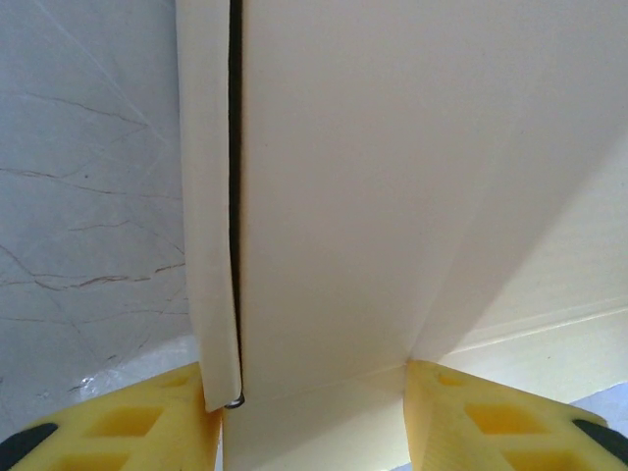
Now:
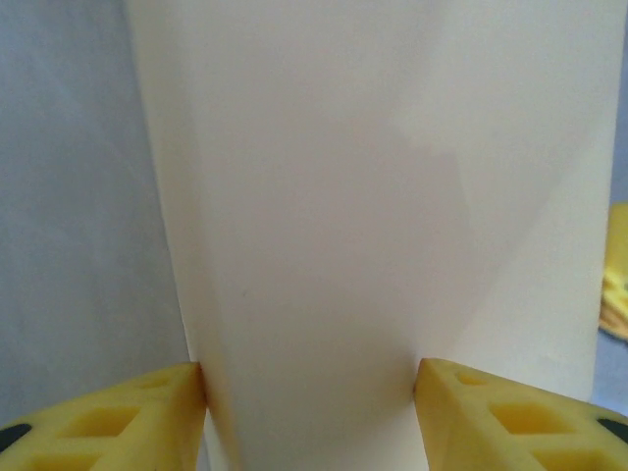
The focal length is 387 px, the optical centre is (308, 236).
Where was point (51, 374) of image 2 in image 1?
[142, 124]
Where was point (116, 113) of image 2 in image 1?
out of view
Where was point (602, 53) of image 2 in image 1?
out of view
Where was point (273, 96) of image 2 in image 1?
out of view
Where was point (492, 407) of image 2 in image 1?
on the gripper
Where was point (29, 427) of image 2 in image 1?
on the gripper
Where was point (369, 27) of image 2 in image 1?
out of view
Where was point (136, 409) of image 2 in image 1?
on the gripper
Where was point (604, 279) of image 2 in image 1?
out of view
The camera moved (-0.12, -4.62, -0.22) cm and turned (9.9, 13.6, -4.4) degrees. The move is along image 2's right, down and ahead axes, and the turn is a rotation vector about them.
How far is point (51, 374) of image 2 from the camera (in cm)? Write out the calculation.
Same point in image 1: (142, 124)
Lens distortion: small
With the camera's turn undone = (142, 124) rotated by (-9.9, -13.6, 4.4) degrees = (36, 166)
Parallax in y = 166 - 374 = -208 px
Pixels from centre = 166 - 236 = -70 px
Depth = (focal length · move down - pixels from centre · move ahead) / parallax = (387 · (-4.62) - (-70) · (-0.22)) / (-208) = (-1787.94 - 15.4) / (-208) = -1803.34 / (-208) = 8.7 cm
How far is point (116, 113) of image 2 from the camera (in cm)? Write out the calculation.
Same point in image 1: out of view, so can't triangulate
Depth ≈ 8.5 cm
